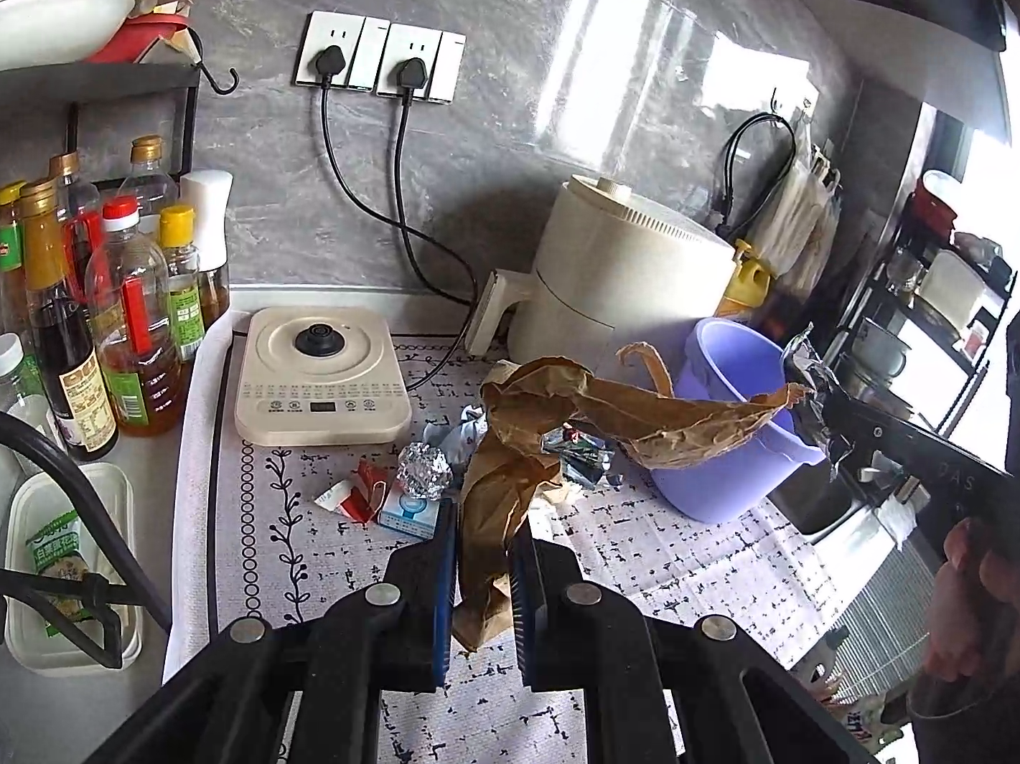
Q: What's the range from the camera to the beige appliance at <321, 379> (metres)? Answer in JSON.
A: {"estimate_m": 0.429}
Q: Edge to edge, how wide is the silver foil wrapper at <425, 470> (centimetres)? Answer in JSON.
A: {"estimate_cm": 4.2}
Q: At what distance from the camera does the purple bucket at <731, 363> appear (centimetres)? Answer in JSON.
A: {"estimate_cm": 47.4}
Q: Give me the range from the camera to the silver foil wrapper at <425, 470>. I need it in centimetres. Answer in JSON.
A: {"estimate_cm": 33.4}
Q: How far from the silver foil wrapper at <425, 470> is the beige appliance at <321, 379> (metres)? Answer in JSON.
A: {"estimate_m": 0.169}
